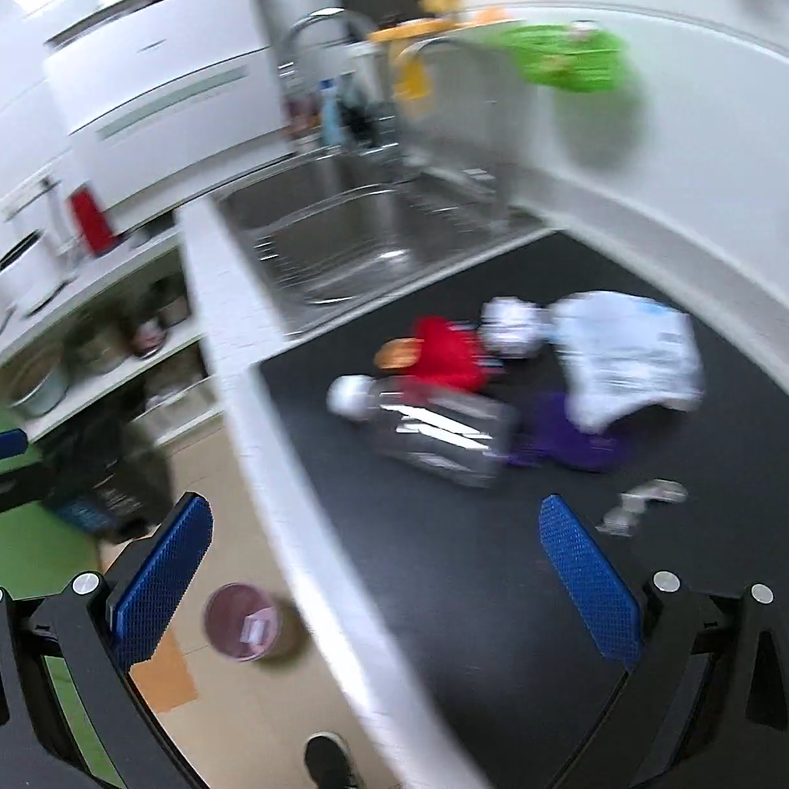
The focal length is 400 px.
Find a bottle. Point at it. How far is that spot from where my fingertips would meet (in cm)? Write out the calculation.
Where the fingertips would meet: pixel (380, 497), depth ≈ 12.9 cm
Bottle: pixel (457, 435), depth ≈ 25.1 cm
Forward = object depth − fingertip depth = 25.1 − 12.9 = 12.2 cm
Right of the fingertips ≈ 5.0 cm
Down from the fingertips ≈ -0.6 cm
Distance = √(forward² + right² + down²) = √(12.2² + 5.0² + (-0.6)²) = 13.2 cm
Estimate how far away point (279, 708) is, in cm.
78.3
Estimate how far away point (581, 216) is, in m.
0.491
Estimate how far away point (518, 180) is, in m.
0.567
